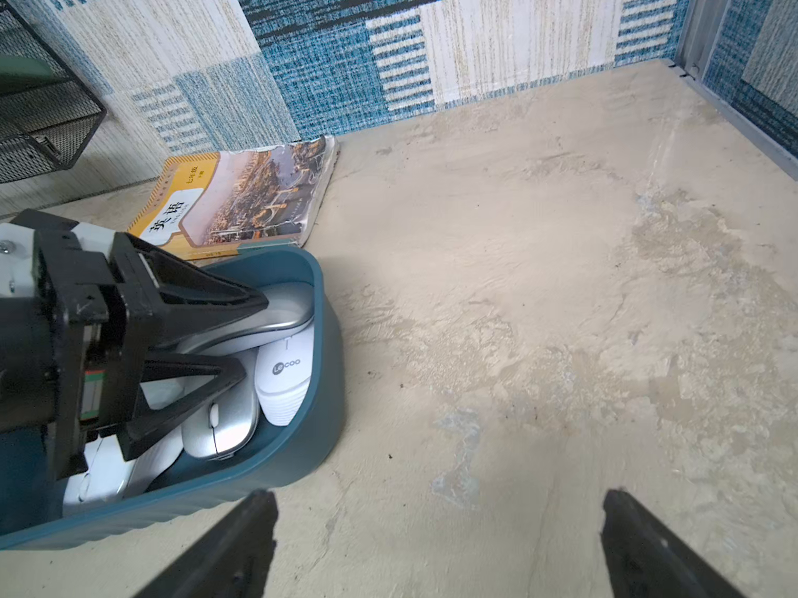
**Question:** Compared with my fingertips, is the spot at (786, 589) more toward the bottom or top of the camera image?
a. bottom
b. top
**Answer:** a

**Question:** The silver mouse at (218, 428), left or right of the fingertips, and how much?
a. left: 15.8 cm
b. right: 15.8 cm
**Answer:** a

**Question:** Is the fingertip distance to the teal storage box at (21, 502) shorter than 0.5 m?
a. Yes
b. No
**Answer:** a

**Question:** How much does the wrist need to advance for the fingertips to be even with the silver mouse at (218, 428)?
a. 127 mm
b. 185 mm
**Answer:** a

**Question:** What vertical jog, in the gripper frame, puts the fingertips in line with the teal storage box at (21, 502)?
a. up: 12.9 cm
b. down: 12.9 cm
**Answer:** b

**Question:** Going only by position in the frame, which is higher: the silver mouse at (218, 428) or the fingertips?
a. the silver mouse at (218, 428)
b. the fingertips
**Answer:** a

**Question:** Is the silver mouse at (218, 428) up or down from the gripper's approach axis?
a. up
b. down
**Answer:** b

